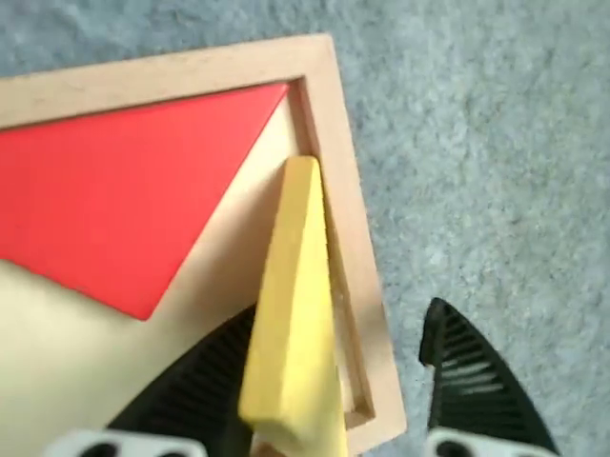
(1) At what distance from the camera does the spot at pixel (504, 303) appear?
Solution: 151 millimeters
(2) Where in the image do you see the red triangle, and how far from the camera (in mm)?
Solution: (125, 200), 98 millimeters
